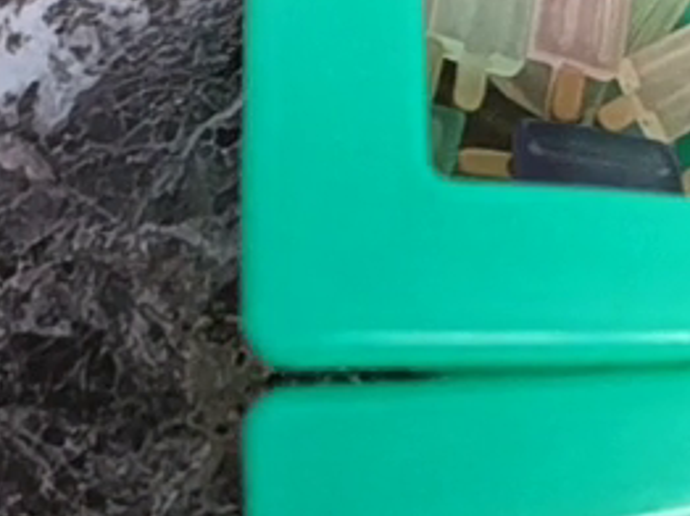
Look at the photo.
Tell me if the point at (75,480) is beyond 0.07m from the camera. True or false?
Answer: true
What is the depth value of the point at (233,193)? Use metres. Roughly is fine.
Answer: 0.16m
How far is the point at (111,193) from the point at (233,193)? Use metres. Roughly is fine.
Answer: 0.02m
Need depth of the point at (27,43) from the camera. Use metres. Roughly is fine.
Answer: 0.16m
